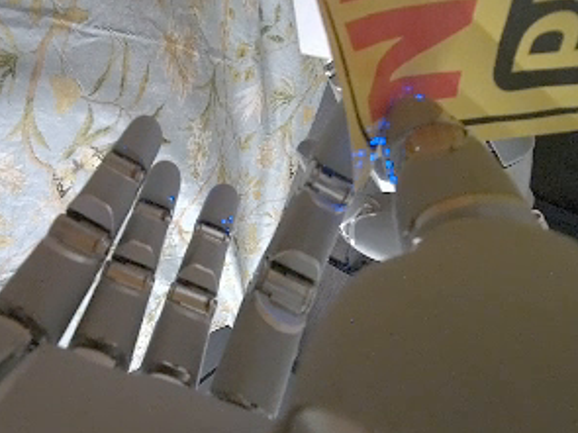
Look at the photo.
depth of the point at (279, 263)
12.3cm

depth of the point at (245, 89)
89.3cm

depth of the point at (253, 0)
84.2cm

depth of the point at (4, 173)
48.1cm

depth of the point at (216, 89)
77.5cm

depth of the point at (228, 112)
84.7cm

